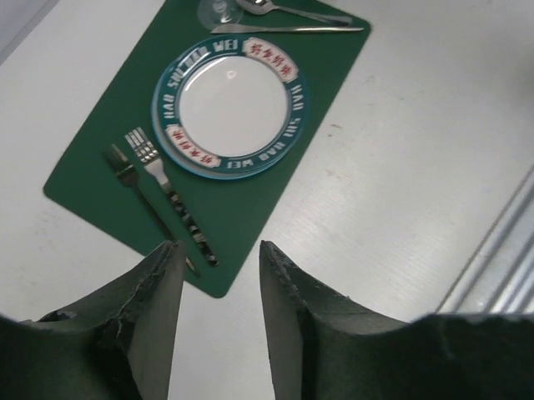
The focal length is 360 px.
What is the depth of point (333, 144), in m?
0.477
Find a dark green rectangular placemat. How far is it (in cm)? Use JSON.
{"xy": [229, 206], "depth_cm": 47.7}
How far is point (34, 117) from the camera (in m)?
0.526
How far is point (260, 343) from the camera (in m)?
0.450
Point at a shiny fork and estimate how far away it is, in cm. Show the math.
Position in the image: (146, 152)
Endpoints: (132, 131), (218, 263)
Size in the image = √((218 − 132)² + (263 − 131)²) = 158 px
Physical size ≈ 22.5 cm
Depth = focal length × physical size ÷ size in the image = 360 × 22.5 ÷ 158 = 51.3 cm
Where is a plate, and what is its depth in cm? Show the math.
Position in the image: (229, 99)
Endpoints: (170, 156), (290, 58)
Size in the image = √((290 − 170)² + (156 − 58)²) = 155 px
Physical size ≈ 21.0 cm
Depth = focal length × physical size ÷ size in the image = 360 × 21.0 ÷ 155 = 48.8 cm
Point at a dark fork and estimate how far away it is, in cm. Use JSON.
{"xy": [123, 168], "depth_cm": 49.7}
